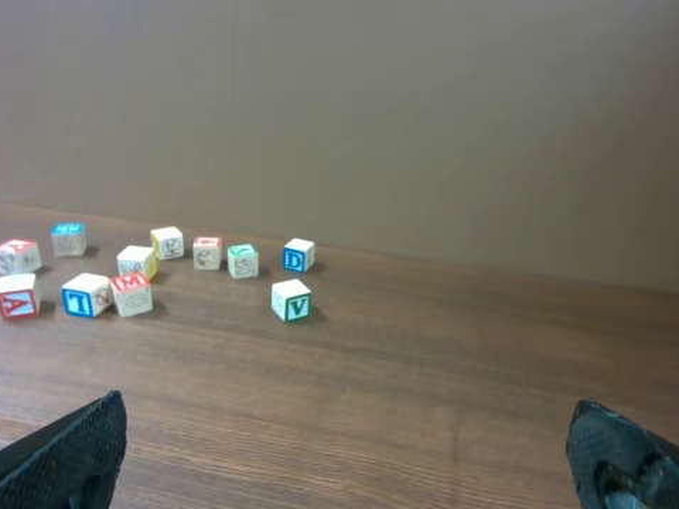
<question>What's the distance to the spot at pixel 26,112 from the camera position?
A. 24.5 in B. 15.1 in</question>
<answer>A. 24.5 in</answer>
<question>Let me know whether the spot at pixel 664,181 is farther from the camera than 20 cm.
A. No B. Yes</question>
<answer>B. Yes</answer>
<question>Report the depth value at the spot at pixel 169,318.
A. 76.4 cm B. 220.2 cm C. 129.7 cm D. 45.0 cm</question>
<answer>D. 45.0 cm</answer>
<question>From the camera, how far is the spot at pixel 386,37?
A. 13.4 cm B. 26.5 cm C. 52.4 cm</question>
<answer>C. 52.4 cm</answer>
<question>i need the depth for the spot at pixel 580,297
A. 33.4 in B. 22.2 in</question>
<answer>B. 22.2 in</answer>
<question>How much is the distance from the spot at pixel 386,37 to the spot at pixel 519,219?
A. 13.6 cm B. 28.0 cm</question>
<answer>B. 28.0 cm</answer>
